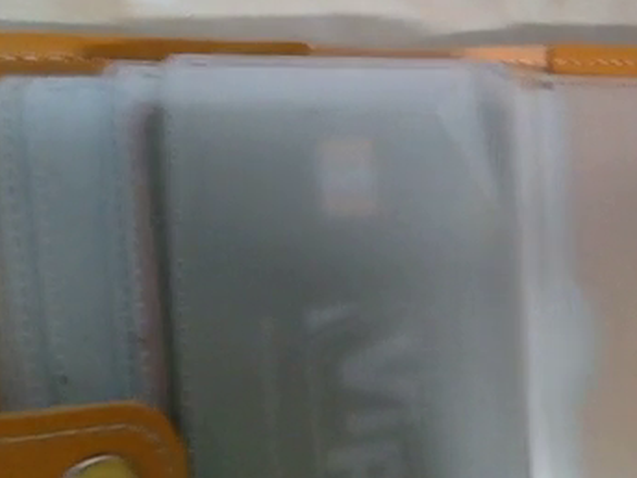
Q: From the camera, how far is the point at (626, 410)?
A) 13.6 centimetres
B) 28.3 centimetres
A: A)
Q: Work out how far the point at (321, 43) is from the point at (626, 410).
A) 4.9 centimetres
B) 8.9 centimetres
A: B)
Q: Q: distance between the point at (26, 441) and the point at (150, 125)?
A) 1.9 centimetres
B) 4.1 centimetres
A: B)
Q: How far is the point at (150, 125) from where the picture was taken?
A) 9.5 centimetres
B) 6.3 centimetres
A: A)
